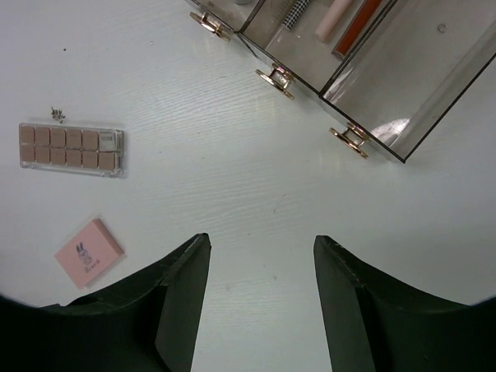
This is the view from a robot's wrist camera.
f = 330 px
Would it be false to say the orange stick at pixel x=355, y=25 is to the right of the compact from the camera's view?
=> no
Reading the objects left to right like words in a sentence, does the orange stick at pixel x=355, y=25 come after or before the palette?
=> after
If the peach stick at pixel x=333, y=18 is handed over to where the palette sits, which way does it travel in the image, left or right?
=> left
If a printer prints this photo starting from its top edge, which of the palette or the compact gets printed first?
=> the palette
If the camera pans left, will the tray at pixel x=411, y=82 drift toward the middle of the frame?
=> no
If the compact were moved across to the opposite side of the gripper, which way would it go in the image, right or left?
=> right
